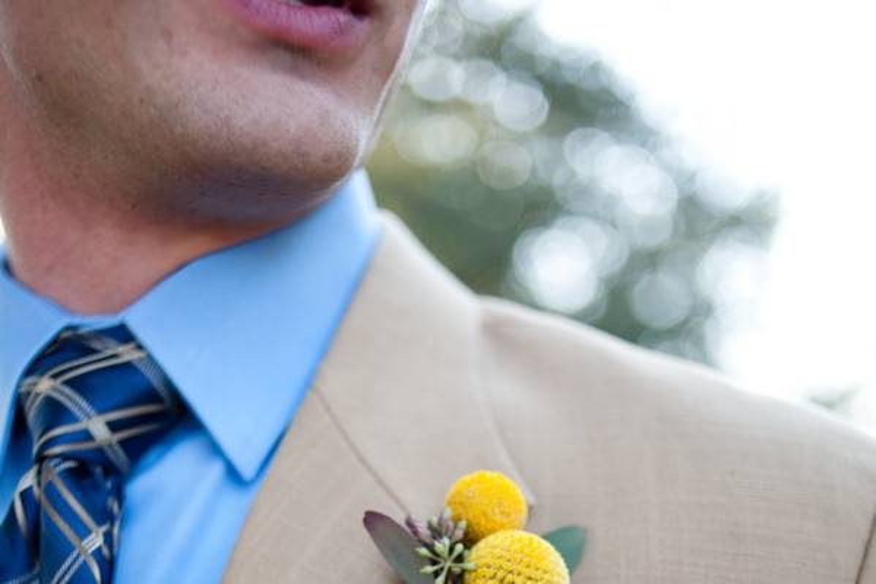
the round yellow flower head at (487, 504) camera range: 20.0in.
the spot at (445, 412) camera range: 22.4in.
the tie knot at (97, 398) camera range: 22.0in.
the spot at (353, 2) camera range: 22.5in.
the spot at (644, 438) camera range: 21.7in.
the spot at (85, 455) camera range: 21.6in.
